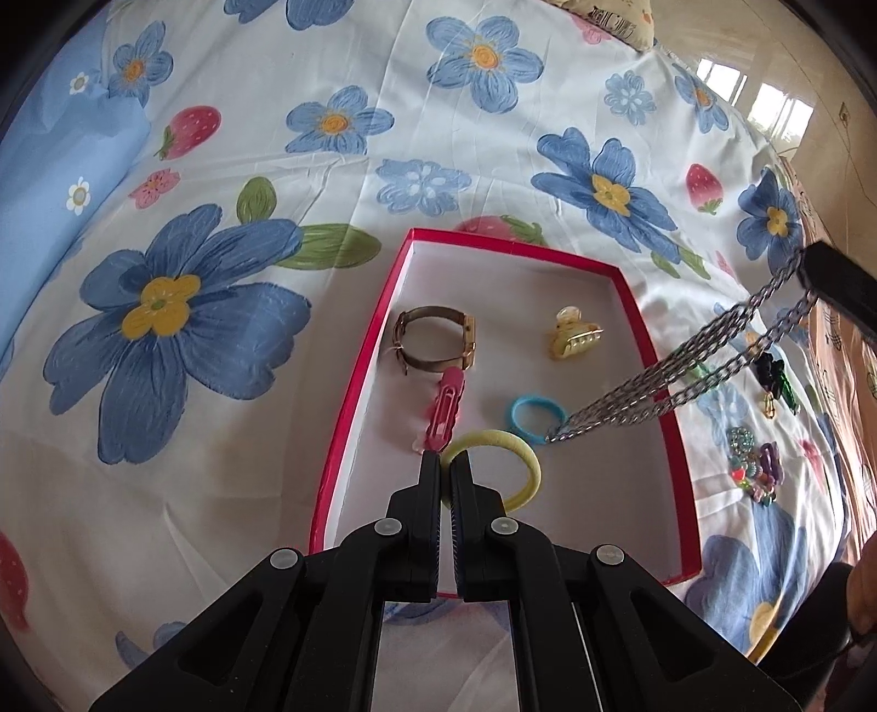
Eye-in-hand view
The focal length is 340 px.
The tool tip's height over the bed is 74 mm.
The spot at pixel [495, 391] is 19 mm above the bed.
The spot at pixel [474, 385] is 16 mm above the bed.
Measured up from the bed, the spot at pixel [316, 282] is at 0 mm.
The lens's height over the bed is 198 mm.
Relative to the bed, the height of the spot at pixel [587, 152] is 107 mm.
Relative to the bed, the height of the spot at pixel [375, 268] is 0 mm.
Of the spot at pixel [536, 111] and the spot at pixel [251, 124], the spot at pixel [536, 111] is higher.
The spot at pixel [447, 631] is 24 mm above the bed.
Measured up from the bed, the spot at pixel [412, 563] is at 114 mm.
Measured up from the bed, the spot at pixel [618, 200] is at 66 mm.
